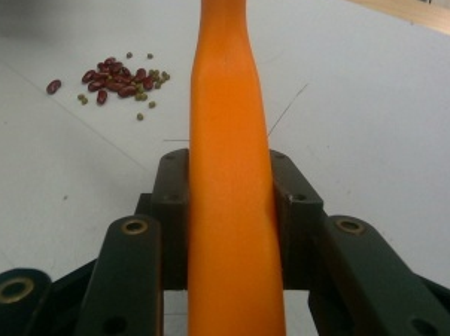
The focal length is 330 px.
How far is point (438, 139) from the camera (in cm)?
23.2
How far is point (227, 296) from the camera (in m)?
0.071
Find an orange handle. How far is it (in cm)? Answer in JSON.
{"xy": [236, 289], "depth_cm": 7.2}
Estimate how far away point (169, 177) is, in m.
0.089
